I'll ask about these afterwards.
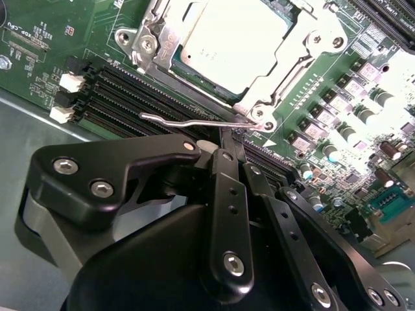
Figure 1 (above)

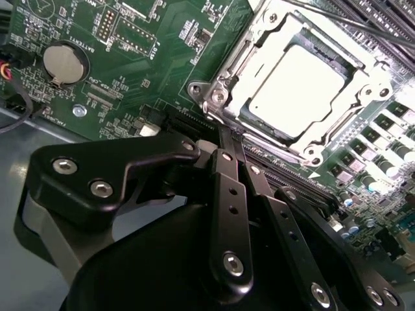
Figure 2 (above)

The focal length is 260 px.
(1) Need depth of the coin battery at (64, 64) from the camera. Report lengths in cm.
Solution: 13.1 centimetres
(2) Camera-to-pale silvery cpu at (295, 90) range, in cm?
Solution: 14.0 centimetres
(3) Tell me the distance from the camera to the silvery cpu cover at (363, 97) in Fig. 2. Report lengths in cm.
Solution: 14.4 centimetres
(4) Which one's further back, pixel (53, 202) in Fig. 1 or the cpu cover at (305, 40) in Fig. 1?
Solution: the cpu cover at (305, 40) in Fig. 1
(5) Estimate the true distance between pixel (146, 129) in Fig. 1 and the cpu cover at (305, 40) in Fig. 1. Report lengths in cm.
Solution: 10.0 centimetres
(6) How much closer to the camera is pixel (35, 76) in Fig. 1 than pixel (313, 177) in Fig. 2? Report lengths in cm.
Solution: 3.8 centimetres
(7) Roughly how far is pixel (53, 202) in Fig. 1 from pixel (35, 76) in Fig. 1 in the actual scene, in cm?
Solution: 11.0 centimetres
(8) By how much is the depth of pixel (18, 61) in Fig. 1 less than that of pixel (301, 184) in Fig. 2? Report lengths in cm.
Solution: 4.2 centimetres
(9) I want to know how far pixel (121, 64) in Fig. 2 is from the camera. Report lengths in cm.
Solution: 13.8 centimetres
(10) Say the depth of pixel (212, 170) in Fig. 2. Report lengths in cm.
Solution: 10.7 centimetres
